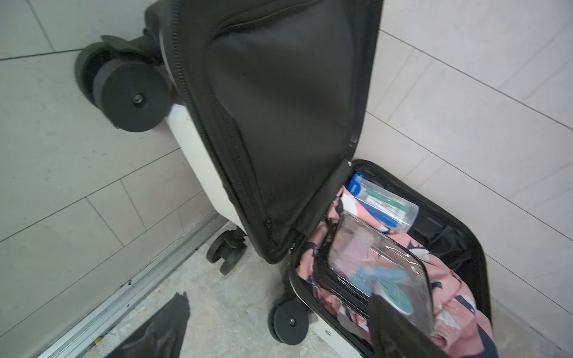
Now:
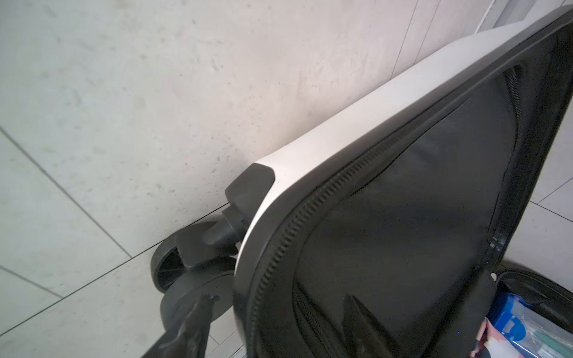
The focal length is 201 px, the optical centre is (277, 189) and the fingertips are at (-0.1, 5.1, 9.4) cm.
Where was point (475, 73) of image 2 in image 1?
out of view
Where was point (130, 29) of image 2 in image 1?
out of view
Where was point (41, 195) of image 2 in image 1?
out of view
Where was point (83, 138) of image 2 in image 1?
out of view
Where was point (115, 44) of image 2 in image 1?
out of view
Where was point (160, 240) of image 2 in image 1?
[83, 47]
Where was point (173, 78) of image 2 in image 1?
out of view
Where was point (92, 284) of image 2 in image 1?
[12, 61]
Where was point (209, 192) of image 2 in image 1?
[128, 18]
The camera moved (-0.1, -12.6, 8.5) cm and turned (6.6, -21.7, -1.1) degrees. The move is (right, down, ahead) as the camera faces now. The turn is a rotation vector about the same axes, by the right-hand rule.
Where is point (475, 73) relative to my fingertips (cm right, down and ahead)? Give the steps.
Match in image 1: out of view, so can't triangulate
Depth: about 14.5 cm
Right of the camera: about 14.3 cm
Down from the camera: about -7.9 cm
Offset = (right, down, depth) - fingertips = (14.3, -7.9, 14.5) - (-0.1, 5.1, 9.4) = (14.4, -13.0, 5.1) cm
Would closing now pinch that exact spot? no
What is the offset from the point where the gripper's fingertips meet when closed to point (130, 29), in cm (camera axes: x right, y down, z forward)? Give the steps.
Match in image 1: out of view, so can't triangulate
Depth: about 8.4 cm
Right of the camera: about -6.1 cm
Down from the camera: about -6.3 cm
Offset = (right, down, depth) - fingertips = (-6.1, -6.3, 8.4) - (-0.1, 5.1, 9.4) = (-6.0, -11.4, -1.0) cm
Would closing now pinch that exact spot? no
